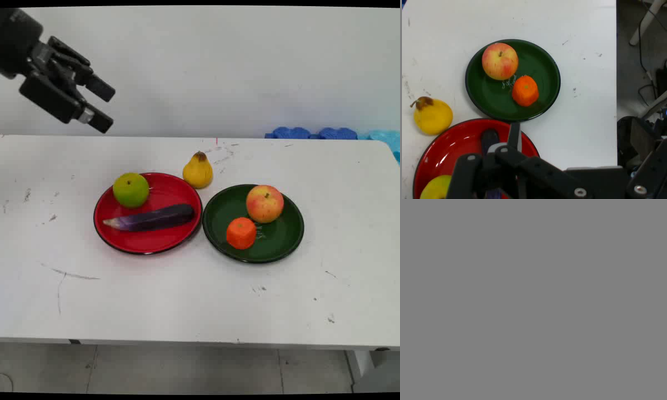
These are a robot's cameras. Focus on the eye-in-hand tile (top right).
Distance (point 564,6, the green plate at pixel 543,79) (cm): 26.3
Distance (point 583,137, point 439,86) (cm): 35.7
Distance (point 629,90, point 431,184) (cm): 113.6
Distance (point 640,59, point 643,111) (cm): 40.9
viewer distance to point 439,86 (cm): 59.0
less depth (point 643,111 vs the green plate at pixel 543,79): green plate at pixel 543,79
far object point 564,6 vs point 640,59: point 640,59
